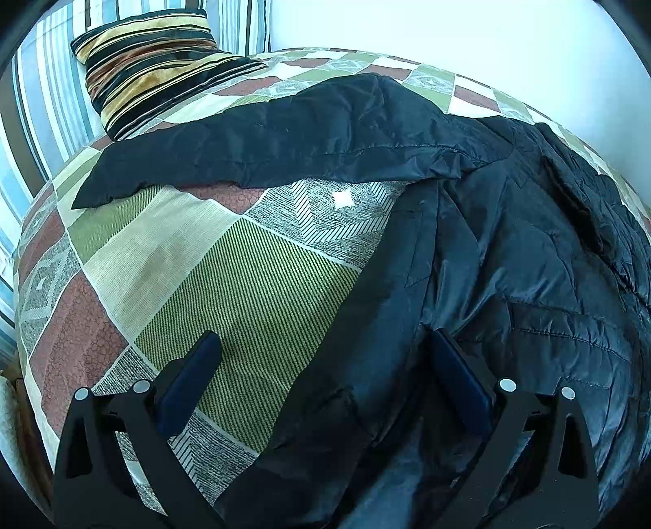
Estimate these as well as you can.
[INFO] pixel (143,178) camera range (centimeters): 17.5
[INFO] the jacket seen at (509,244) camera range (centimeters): 11.7
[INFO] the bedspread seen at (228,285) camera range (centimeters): 13.0
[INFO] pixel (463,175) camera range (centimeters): 15.7
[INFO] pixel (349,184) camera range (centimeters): 18.1
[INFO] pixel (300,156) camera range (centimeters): 17.9
